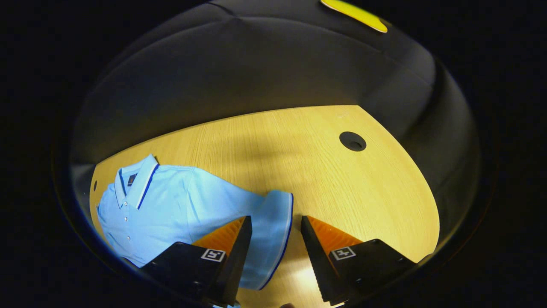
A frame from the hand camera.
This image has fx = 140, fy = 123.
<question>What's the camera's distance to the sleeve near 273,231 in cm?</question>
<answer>The sleeve near 273,231 sits about 12.7 cm away.</answer>
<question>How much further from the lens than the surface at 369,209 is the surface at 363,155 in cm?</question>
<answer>That's about 6.1 cm.</answer>
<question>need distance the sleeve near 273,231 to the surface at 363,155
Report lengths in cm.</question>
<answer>That's roughly 19.1 cm.</answer>
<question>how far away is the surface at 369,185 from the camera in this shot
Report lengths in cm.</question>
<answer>Maybe 15.8 cm.</answer>
